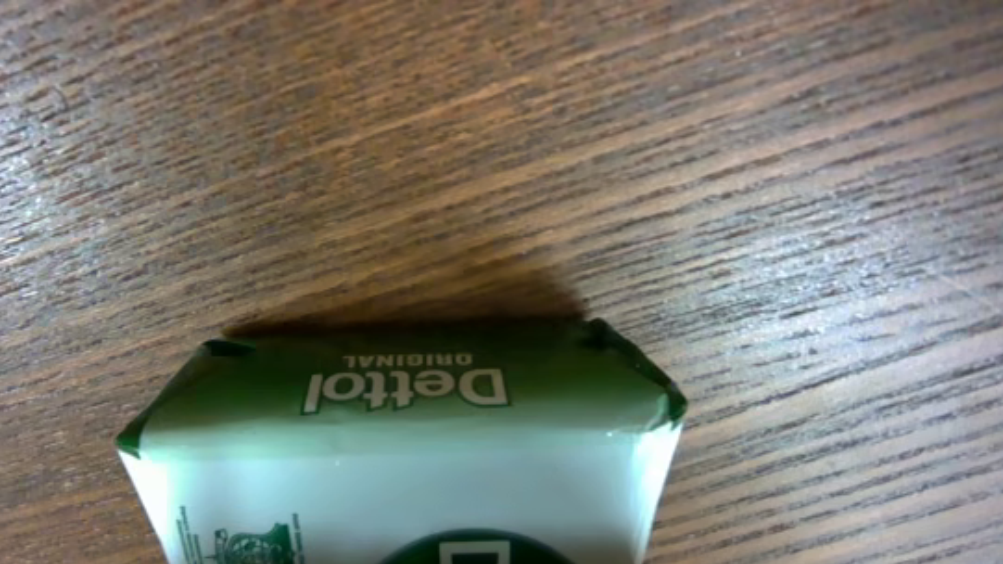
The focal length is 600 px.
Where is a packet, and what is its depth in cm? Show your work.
Pixel: (399, 479)
Opposite edges: (139, 493), (659, 493)
Apparent size = 659 - 139 = 520 px
Actual size ≈ 5.1 cm
Depth = focal length × actual size / apparent size = 600 × 5.1 / 520 = 5.9 cm
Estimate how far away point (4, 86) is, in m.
0.066
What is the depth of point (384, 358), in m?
0.068
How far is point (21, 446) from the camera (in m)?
0.088
